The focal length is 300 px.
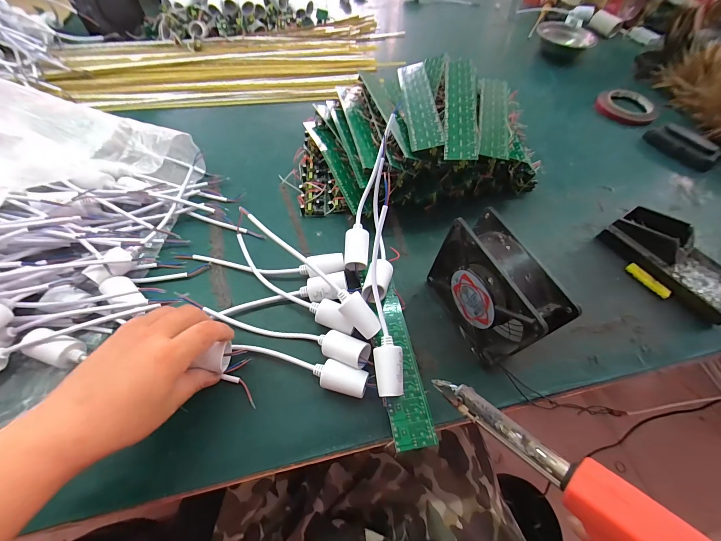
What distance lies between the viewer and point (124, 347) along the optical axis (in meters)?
0.233

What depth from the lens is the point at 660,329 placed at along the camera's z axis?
35.2 cm

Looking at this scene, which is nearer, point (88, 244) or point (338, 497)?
point (88, 244)

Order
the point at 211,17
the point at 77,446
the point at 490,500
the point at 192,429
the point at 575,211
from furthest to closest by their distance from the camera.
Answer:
the point at 211,17 → the point at 575,211 → the point at 490,500 → the point at 192,429 → the point at 77,446

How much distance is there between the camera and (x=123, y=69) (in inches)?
21.79

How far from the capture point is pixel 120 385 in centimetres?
21.0

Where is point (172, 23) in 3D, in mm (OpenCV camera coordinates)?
(-373, -490, 601)

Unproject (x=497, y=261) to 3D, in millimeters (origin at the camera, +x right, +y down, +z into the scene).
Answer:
(115, -7, 253)

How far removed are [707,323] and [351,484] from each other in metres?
0.496

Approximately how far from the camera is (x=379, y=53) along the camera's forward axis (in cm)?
67.8

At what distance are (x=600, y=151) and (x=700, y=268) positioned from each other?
0.250 metres

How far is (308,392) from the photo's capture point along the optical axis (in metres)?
0.300

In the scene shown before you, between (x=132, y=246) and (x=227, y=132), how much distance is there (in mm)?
257

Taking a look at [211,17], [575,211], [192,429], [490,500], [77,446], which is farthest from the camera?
[211,17]

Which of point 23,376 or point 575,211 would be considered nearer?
point 23,376

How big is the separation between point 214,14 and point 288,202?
0.511m

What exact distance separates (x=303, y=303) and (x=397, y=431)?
0.157 metres

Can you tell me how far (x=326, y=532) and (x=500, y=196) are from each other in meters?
0.503

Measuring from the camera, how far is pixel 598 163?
0.509 metres

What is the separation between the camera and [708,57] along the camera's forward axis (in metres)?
0.611

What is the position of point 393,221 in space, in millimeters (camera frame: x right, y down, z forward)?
(46, -68, 422)

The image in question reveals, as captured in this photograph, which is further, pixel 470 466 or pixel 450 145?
pixel 470 466

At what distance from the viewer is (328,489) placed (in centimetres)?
42.3
